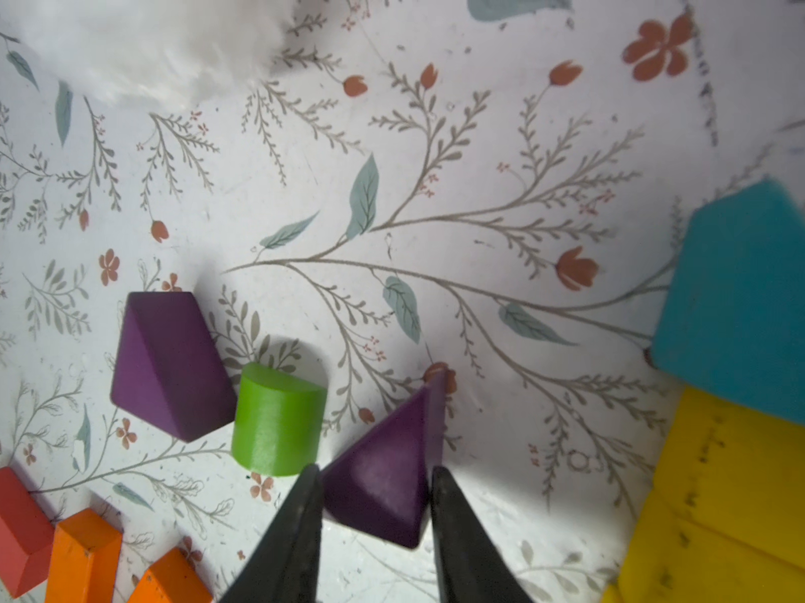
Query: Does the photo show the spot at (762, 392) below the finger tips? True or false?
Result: false
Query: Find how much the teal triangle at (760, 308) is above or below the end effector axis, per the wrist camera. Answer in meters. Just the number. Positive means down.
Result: -0.056
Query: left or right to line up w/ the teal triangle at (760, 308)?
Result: right
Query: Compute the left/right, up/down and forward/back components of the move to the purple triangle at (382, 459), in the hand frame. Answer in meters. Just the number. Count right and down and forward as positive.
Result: 0.001, -0.006, 0.004
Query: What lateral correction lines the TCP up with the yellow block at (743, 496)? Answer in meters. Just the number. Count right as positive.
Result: 0.084
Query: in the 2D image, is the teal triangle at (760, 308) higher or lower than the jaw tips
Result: higher
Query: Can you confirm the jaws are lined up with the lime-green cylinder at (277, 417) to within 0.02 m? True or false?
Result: false
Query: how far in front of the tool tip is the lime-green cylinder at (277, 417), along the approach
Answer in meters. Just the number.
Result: 0.027
